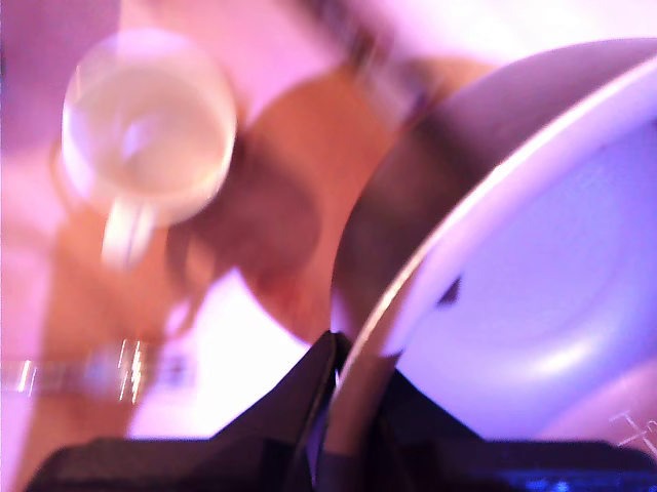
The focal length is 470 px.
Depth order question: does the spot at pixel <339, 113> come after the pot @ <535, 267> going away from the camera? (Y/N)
Y
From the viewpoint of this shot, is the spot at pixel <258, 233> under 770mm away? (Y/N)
Y
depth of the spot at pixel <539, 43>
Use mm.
The spot at pixel <539, 43> sits about 380mm away.
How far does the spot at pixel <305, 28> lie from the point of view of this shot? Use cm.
The spot at pixel <305, 28> sits about 34.8cm away.
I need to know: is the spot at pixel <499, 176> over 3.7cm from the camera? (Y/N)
Y
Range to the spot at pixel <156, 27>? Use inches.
Around 12.9in.
